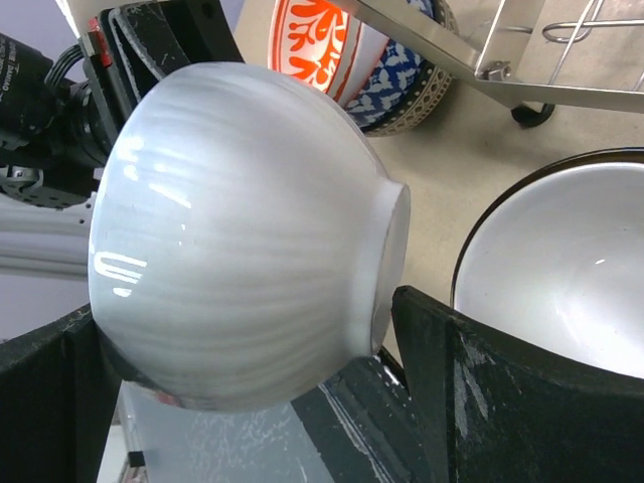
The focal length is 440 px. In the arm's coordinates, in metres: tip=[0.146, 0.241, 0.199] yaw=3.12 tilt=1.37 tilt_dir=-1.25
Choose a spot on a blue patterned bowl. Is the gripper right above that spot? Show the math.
Blue patterned bowl: at (394, 72)
Going straight down, the gripper lands at: (506, 317)
Offset right in the picture ≈ -0.024 m
Offset up in the picture ≈ 0.147 m
Picture right, in the arm's axes = (cos(yaw), sin(yaw)) = (cos(3.12), sin(3.12)) = (-1.000, 0.022)
Picture up, in the arm's axes = (-sin(yaw), cos(yaw)) = (-0.022, -1.000)
Move = offset right × picture right + offset up × picture up = -0.024 × (-1.000, 0.022) + 0.147 × (-0.022, -1.000) = (0.021, -0.148) m
Goal = tip + move = (0.146, 0.241) + (0.021, -0.148) = (0.167, 0.093) m
Distance to move = √(0.021² + (-0.148)²) = 0.149 m
Lined up (within 0.02 m)? 0.149 ≥ 0.02, so no
